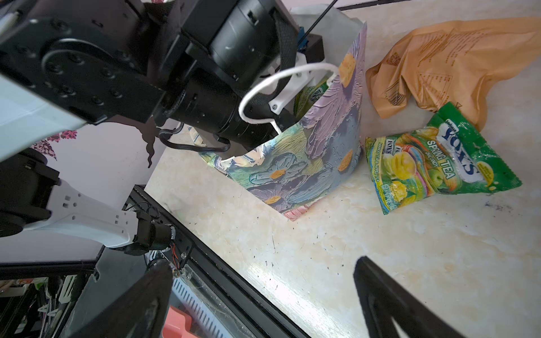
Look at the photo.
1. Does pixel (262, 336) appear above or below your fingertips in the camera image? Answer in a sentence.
In the camera image, pixel (262, 336) is below the fingertips.
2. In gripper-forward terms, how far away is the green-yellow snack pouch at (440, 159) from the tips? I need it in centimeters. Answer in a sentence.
The forward distance from the fingertips along the tool axis to the green-yellow snack pouch at (440, 159) is 18.8cm.
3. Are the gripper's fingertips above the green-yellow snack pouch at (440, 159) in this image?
No.
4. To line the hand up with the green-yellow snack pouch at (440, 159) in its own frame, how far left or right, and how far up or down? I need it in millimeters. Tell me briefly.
You'd move 268mm right and 37mm down.
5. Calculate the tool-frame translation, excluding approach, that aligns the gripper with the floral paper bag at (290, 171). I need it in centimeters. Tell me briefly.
It's 3.6cm right and 2.7cm down in the gripper's frame.
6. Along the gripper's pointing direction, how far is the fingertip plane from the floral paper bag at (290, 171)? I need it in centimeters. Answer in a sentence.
The forward distance from the fingertips along the tool axis to the floral paper bag at (290, 171) is 13.6cm.
